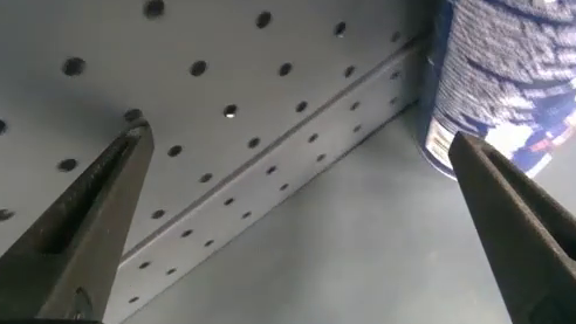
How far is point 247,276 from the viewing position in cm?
19.7

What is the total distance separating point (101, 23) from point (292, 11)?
0.060 m

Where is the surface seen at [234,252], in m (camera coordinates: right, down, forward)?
(-0.029, 0.048, 0.204)

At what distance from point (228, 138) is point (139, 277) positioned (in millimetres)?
88

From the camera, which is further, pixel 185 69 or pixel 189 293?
pixel 189 293

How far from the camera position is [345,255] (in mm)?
192

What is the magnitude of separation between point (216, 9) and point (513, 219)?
3.80 inches

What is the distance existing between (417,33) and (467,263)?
0.361 feet

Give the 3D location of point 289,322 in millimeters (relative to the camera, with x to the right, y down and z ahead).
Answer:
(1, 77, 184)

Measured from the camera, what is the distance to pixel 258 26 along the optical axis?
4.86 inches

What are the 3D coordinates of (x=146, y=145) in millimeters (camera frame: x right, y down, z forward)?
(-45, -5, 121)

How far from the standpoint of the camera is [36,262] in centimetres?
7.4

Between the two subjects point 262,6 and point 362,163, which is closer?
point 262,6

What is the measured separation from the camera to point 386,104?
20.6 centimetres

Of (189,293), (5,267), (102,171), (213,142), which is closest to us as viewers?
(5,267)

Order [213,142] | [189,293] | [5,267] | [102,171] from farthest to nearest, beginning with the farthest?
[189,293] > [213,142] > [102,171] > [5,267]

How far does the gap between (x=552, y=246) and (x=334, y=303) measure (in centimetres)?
11.7

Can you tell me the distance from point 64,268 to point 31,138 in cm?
4.9

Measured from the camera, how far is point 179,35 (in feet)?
0.355

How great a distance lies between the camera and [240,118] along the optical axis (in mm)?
149

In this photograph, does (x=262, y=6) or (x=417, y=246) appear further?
(x=417, y=246)

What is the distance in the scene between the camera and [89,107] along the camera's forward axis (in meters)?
0.107

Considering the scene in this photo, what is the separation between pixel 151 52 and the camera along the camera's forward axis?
10.7 centimetres
